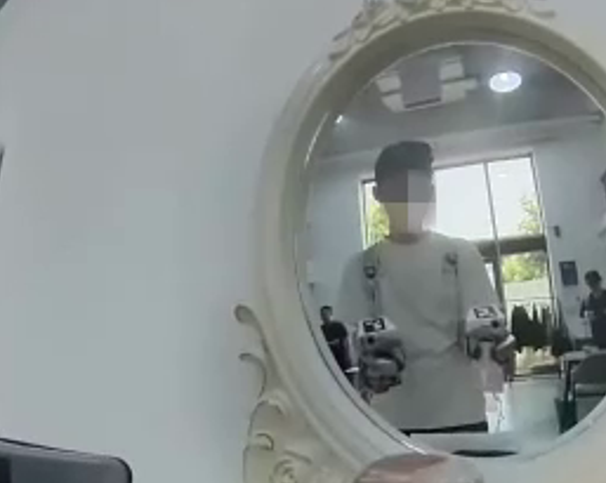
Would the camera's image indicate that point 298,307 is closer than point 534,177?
No

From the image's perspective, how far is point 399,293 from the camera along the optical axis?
40.0 cm

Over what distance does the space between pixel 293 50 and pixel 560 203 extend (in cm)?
43.0

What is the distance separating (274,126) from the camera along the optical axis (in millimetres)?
506

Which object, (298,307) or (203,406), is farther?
(203,406)

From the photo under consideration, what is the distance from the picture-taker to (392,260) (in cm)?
41.2

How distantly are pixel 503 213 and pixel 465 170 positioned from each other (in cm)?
6.9

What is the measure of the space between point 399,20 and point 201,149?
0.342 metres

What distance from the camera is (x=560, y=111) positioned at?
1.118 feet

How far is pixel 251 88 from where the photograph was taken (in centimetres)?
55.5

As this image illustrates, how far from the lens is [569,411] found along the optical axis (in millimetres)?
272

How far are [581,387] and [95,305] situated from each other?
0.805m

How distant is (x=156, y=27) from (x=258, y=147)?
19.68 inches

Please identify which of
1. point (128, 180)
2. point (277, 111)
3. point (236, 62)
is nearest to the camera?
point (277, 111)

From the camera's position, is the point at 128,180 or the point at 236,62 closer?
the point at 236,62

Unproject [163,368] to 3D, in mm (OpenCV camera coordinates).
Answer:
(-226, 189, 554)

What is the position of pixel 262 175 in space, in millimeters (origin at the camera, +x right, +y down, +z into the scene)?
(-54, -87, 497)

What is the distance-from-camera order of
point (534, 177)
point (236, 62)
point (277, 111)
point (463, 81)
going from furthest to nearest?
point (236, 62), point (277, 111), point (463, 81), point (534, 177)

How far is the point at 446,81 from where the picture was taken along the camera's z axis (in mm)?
423

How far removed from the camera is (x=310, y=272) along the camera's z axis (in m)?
0.459

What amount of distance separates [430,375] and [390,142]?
29.2cm

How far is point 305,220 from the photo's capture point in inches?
18.80

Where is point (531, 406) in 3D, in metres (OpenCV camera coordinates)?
(0.235, 0.174, 0.295)
